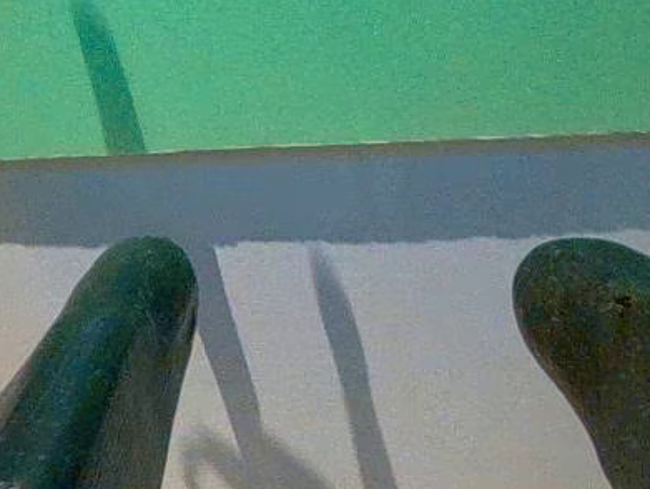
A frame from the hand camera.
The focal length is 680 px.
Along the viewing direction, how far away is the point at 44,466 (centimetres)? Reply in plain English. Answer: Relative to the camera, the point at 44,466 sits at a depth of 5.9 cm.
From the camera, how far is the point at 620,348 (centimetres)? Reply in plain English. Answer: The z-distance from the camera to the point at 620,348 is 7.9 cm.
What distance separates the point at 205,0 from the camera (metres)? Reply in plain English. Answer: From where the picture was taken, the point at 205,0 is about 0.242 m away.
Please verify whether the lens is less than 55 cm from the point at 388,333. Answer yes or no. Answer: yes
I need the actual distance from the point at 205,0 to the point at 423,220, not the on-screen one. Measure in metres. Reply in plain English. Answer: The 3D distance between the point at 205,0 and the point at 423,220 comes to 0.127 m.
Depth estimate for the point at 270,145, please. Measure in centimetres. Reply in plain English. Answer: In camera coordinates, the point at 270,145 has a depth of 27.5 cm.
